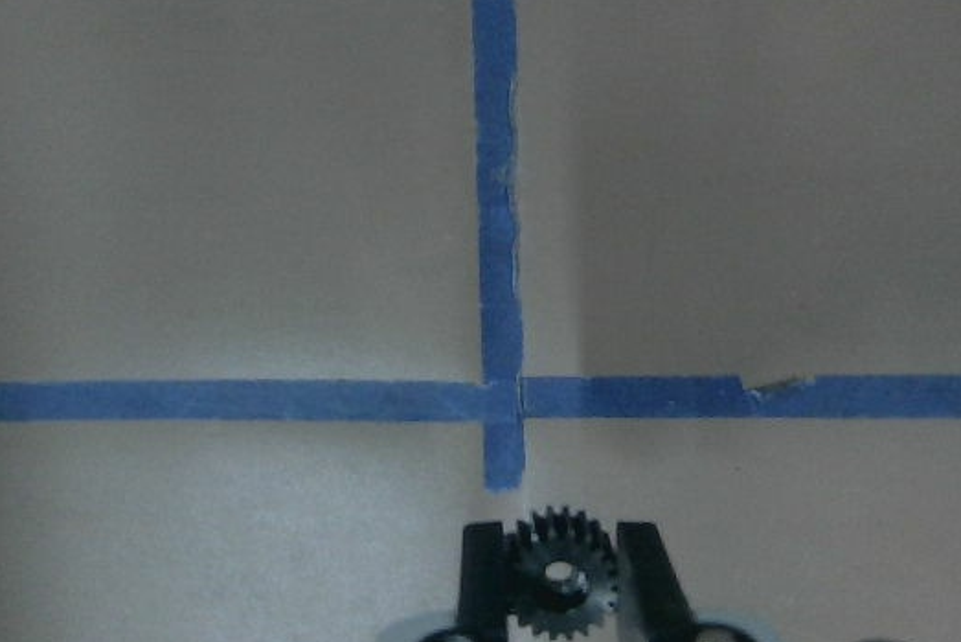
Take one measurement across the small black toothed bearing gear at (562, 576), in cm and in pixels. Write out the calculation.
True size ≈ 2.1 cm
Opposite edges: (559, 511), (566, 636)
Size in pixels = √((566 − 559)² + (636 − 511)²) = 125 px
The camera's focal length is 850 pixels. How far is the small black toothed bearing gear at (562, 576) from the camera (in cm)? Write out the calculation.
Distance from the camera = focal length × true size ÷ size in pixels = 850 × 2.1 ÷ 125 = 14.3 cm
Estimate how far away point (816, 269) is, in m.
0.190
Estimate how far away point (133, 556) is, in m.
0.214
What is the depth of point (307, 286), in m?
0.203
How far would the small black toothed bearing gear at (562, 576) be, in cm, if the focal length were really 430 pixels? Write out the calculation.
Distance from the camera = focal length × true size ÷ size in pixels = 430 × 2.1 ÷ 125 = 7.2 cm
